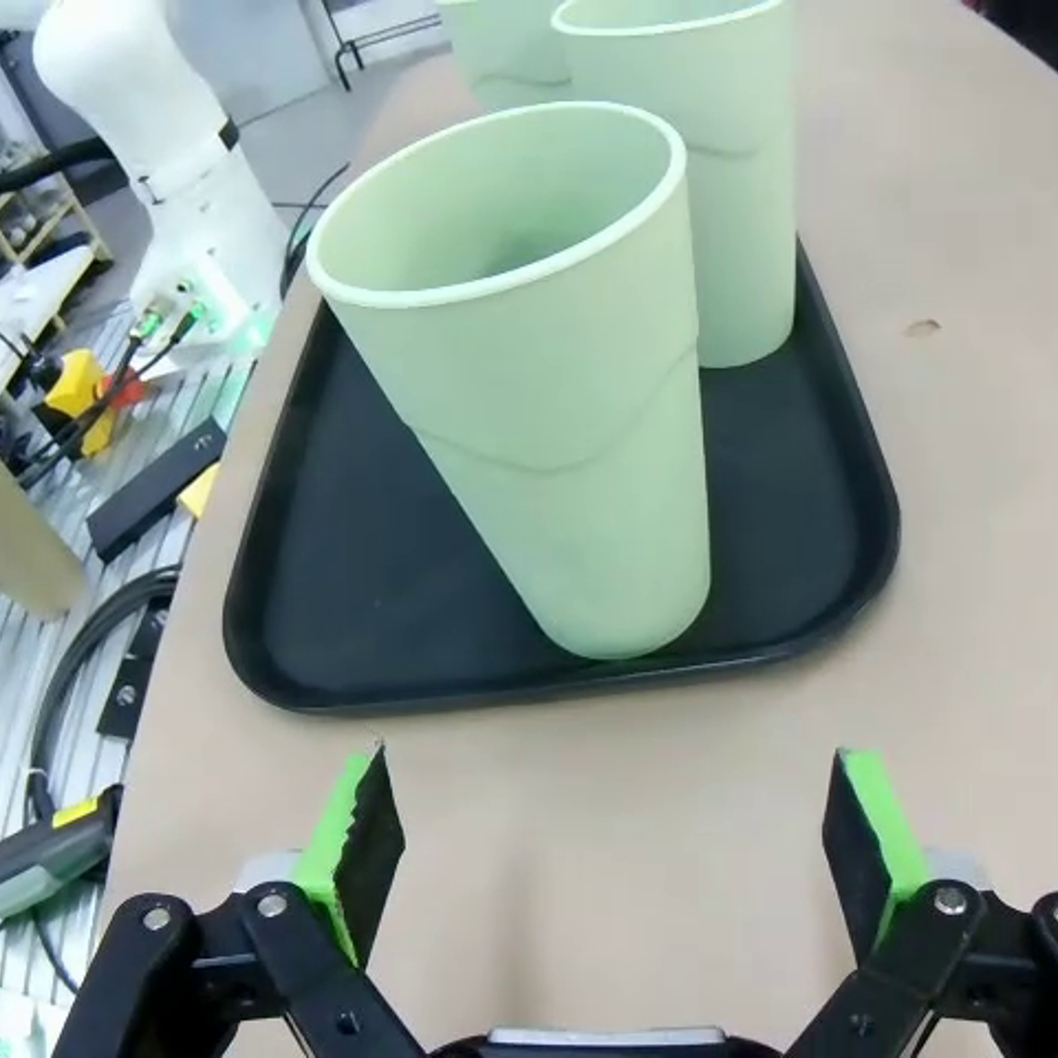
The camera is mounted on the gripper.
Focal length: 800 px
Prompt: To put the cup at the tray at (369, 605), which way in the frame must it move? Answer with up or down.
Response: down

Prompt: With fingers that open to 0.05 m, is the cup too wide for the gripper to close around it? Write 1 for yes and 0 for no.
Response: 1

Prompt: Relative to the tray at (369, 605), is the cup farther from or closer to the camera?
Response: closer

